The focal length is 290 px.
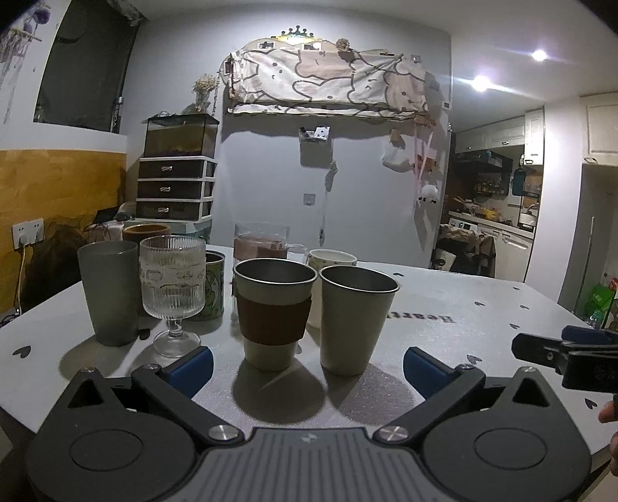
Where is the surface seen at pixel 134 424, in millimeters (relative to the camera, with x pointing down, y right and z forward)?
(36, -43, 56)

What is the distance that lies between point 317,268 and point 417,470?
32.8cm

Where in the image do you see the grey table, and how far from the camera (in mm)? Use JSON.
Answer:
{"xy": [444, 332], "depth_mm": 428}

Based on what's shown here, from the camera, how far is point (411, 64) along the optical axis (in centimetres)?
107.1

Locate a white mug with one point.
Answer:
(330, 263)

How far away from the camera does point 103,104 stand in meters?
1.01

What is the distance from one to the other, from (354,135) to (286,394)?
4.255 ft

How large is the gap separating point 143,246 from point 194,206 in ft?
3.26

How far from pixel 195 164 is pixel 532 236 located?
7.693ft

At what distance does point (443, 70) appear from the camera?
3.597 feet

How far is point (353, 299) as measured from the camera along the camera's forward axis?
269 mm

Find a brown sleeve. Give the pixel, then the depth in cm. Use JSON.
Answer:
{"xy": [272, 317], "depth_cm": 26.7}

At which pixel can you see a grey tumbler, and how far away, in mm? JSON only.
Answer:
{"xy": [110, 292], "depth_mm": 264}

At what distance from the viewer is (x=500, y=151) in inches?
91.98

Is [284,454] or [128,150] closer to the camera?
[284,454]

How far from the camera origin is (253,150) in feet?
4.19

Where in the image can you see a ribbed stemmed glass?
(174,294)

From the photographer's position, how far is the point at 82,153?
90.8 centimetres

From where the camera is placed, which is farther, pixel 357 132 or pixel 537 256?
pixel 537 256

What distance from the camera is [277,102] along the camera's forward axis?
1.16m

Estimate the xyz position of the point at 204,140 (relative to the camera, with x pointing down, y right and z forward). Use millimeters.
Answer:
(-621, -454, 1099)

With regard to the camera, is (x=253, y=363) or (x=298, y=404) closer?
(x=298, y=404)

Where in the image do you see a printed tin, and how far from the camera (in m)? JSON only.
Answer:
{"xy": [213, 286], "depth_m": 0.382}
